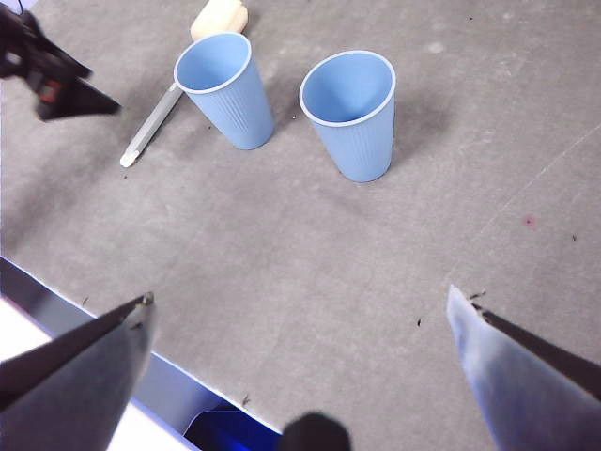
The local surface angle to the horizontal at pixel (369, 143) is 86°.
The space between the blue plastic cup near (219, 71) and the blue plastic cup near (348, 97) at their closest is 6.5 centimeters.
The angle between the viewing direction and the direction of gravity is 31°.
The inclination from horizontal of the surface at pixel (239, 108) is 82°.
